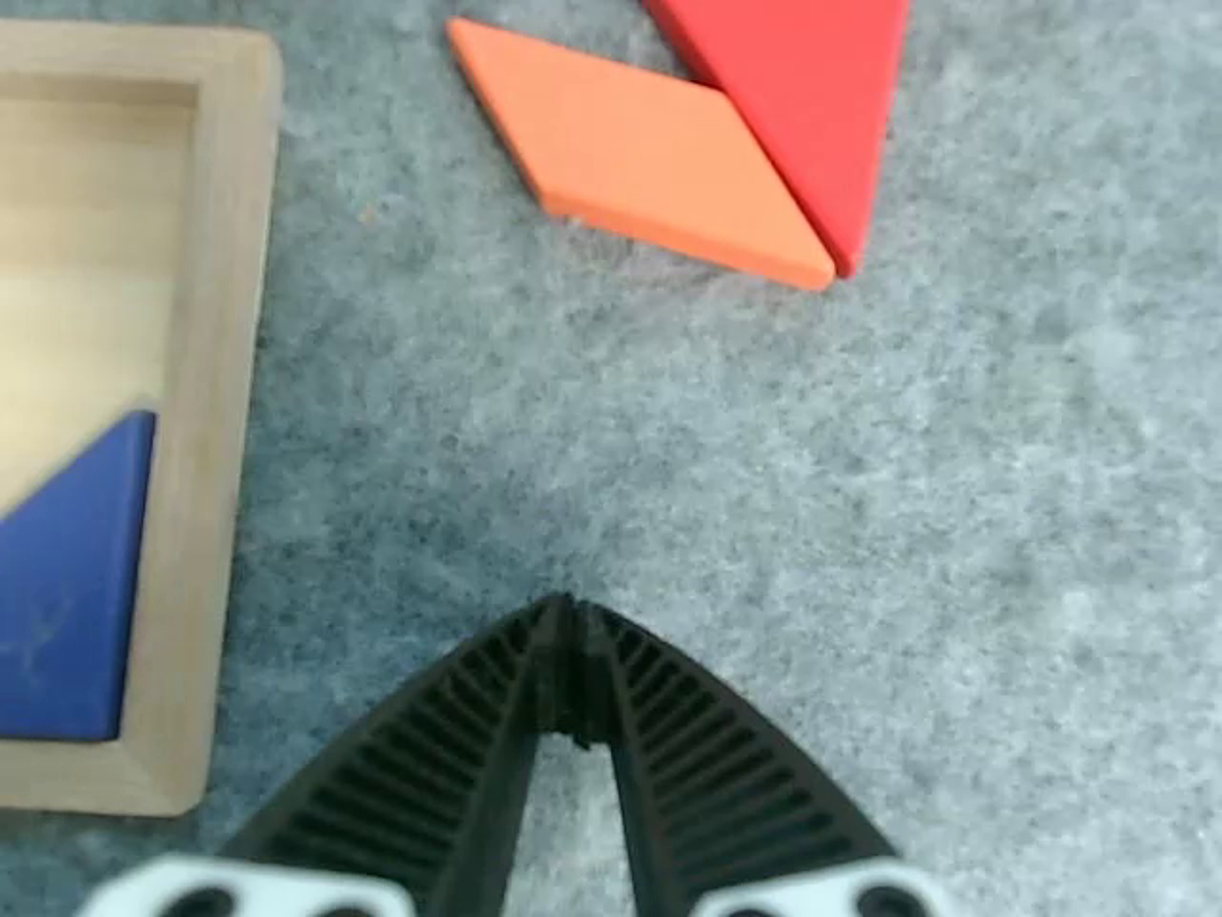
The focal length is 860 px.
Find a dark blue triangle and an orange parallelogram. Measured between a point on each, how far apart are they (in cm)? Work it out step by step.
Dark blue triangle: pixel (67, 595), depth ≈ 12.4 cm
Orange parallelogram: pixel (650, 172), depth ≈ 13.7 cm
Gap in the image plane ≈ 10.6 cm
Depth gap = 13.7 - 12.4 = 1.3 cm
Distance = √(gap in the image plane² + depth gap²) = √(10.6² + 1.3²) = 10.7 cm
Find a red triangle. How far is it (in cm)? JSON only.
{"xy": [802, 79], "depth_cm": 14.1}
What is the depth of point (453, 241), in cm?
14.4
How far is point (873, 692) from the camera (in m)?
0.135
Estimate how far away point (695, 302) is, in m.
0.143
